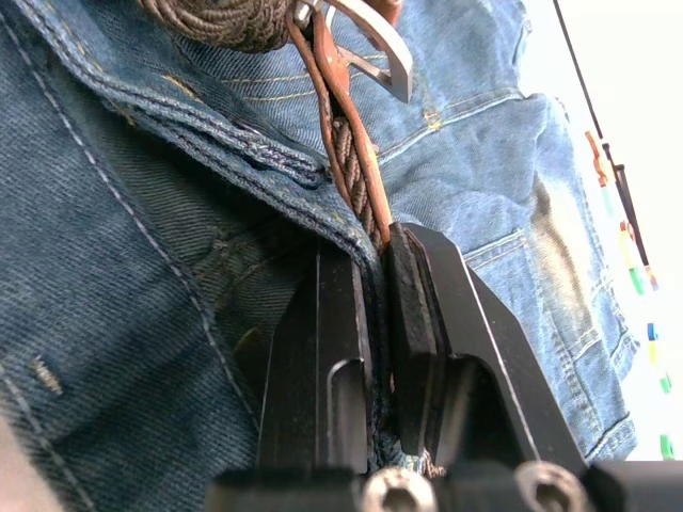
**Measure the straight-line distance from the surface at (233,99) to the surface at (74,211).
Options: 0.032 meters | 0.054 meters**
0.054 meters

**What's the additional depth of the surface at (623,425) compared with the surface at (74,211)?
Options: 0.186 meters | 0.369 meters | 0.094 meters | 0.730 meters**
0.186 meters

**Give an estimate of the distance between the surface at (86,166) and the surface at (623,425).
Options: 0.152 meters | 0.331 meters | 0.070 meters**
0.331 meters

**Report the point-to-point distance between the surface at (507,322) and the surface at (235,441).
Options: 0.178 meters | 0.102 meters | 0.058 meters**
0.058 meters

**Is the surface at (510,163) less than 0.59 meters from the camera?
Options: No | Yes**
Yes

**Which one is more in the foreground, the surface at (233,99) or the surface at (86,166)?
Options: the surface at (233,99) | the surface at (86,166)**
the surface at (86,166)

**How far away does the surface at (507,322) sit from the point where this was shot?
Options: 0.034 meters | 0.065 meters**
0.065 meters

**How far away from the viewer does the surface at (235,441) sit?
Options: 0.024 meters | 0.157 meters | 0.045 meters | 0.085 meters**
0.085 meters

